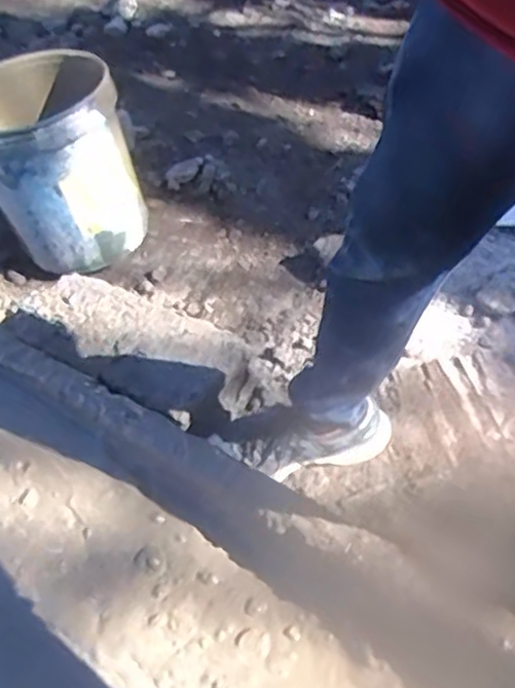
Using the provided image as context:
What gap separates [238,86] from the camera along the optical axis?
7.467 ft

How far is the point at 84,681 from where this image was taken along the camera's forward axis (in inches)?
30.91

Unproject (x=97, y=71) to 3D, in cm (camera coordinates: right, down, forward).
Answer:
(-29.4, -50.2, 141.9)

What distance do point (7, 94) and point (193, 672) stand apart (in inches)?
47.34

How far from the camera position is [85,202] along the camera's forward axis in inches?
57.03

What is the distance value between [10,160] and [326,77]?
4.283 feet

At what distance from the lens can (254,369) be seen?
4.187 feet

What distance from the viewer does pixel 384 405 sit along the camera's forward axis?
1.192 meters

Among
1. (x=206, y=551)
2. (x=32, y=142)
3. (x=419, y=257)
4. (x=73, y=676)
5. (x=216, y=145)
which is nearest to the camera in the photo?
(x=419, y=257)

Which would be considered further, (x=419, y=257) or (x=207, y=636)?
(x=207, y=636)

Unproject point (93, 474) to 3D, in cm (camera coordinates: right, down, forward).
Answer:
(-22.3, 18.0, 96.5)

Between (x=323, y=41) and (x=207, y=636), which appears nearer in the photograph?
(x=207, y=636)

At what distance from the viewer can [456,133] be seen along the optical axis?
0.606 m

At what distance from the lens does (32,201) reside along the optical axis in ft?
4.727

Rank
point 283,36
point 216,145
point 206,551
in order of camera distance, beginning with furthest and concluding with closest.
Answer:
point 283,36
point 216,145
point 206,551

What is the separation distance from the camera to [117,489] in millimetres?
947

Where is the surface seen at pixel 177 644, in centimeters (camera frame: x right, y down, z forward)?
(-9.5, 35.3, 80.0)

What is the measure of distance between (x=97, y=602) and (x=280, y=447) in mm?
351

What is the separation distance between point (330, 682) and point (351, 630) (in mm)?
63

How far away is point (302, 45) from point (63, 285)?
1626 mm

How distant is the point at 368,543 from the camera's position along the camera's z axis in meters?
0.761

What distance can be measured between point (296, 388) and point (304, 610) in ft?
1.056

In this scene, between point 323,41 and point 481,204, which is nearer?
point 481,204
